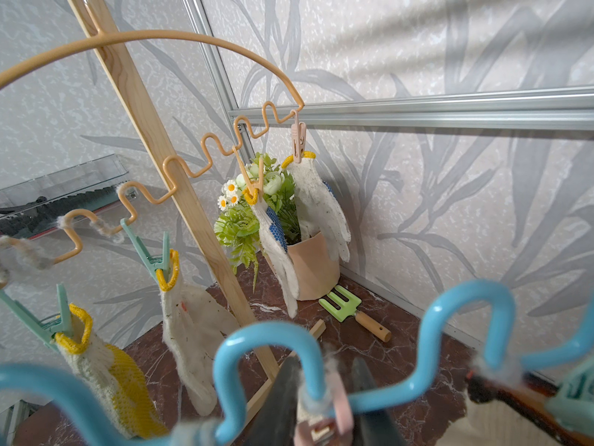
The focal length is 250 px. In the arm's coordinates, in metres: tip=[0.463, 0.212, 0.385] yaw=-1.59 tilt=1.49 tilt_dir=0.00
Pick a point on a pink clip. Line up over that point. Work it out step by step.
Pink clip: at (333, 431)
Going straight down, the gripper lands at: (323, 367)
Error right in the image ≈ 0.005 m
Error up in the image ≈ -0.022 m
Image right, in the arm's axes = (cos(yaw), sin(yaw)) = (cos(-1.59), sin(-1.59)) = (-0.019, -1.000)
Image up, in the arm's axes = (-sin(yaw), cos(yaw)) = (1.000, -0.019)
Move = error right × image right + error up × image up = 0.005 × (-0.019, -1.000) + (-0.022) × (1.000, -0.019) = (-0.022, -0.005) m
Target = tip + move = (0.463, 0.212) + (-0.022, -0.005) = (0.441, 0.207) m
Length of the move = √((-0.022)² + (-0.005)²) = 0.023 m
Lined up before the move (within 0.02 m)? 0.023 ≥ 0.02, so no
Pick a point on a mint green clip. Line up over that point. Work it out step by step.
Mint green clip: at (44, 329)
Going straight down, the gripper lands at: (323, 367)
Error right in the image ≈ -0.256 m
Error up in the image ≈ 0.085 m
Image right, in the arm's axes = (cos(yaw), sin(yaw)) = (cos(-1.59), sin(-1.59)) = (-0.019, -1.000)
Image up, in the arm's axes = (-sin(yaw), cos(yaw)) = (1.000, -0.019)
Move = error right × image right + error up × image up = -0.256 × (-0.019, -1.000) + 0.085 × (1.000, -0.019) = (0.090, 0.254) m
Target = tip + move = (0.463, 0.212) + (0.090, 0.254) = (0.553, 0.466) m
Length of the move = √(0.090² + 0.254²) = 0.269 m
Lined up before the move (within 0.02 m)? 0.269 ≥ 0.02, so no
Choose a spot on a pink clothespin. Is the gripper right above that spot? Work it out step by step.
Pink clothespin: at (299, 127)
Going straight down, the gripper lands at: (323, 367)
Error right in the image ≈ -0.035 m
Error up in the image ≈ 0.347 m
Image right, in the arm's axes = (cos(yaw), sin(yaw)) = (cos(-1.59), sin(-1.59)) = (-0.019, -1.000)
Image up, in the arm's axes = (-sin(yaw), cos(yaw)) = (1.000, -0.019)
Move = error right × image right + error up × image up = -0.035 × (-0.019, -1.000) + 0.347 × (1.000, -0.019) = (0.348, 0.028) m
Target = tip + move = (0.463, 0.212) + (0.348, 0.028) = (0.811, 0.240) m
Length of the move = √(0.348² + 0.028²) = 0.349 m
Lined up (within 0.02 m)? 0.349 ≥ 0.02, so no
